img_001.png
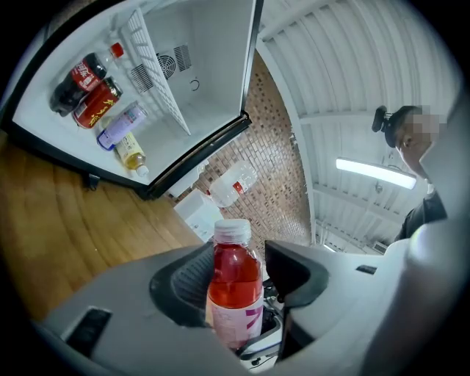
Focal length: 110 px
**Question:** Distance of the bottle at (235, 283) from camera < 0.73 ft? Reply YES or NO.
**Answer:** YES

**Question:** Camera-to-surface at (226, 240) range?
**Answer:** Depth: 0.3 ft.

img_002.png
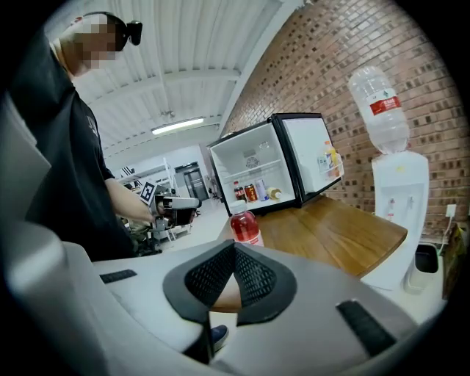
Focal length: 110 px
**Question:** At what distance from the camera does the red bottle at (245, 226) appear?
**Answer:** The depth is 0.8 ft.

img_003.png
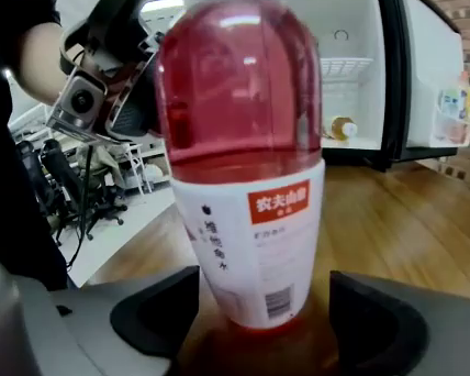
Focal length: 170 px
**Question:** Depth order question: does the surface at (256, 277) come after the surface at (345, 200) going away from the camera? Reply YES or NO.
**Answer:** NO

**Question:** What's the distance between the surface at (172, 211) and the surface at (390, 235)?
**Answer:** Roughly 1.1 ft.

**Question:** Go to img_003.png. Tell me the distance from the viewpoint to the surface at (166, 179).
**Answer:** It's roughly 8.9 ft from the lens.

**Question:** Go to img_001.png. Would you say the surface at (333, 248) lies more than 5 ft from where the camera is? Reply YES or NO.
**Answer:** YES

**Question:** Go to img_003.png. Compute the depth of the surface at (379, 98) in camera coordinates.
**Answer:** It's roughly 0.9 ft from the lens.

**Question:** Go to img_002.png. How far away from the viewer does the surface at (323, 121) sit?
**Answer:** About 1.8 ft.

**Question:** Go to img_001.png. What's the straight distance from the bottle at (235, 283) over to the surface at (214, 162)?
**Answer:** Best guess: 3.8 ft.

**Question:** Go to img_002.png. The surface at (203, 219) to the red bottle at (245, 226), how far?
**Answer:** ~11.6 ft

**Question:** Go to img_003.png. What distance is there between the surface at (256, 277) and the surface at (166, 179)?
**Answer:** I get 9.4 ft.

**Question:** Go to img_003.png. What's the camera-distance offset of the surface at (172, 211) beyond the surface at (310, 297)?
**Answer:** Just about 0.6 ft.

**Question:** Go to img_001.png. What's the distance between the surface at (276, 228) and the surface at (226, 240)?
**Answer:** 7.8 ft or so.

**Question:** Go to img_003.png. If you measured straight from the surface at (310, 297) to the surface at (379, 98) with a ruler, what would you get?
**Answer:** The distance is about 1.4 ft.

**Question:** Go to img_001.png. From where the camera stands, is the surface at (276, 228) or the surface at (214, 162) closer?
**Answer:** Closer: the surface at (214, 162)

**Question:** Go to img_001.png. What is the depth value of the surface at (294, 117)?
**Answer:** Estimated at 5.0 ft.

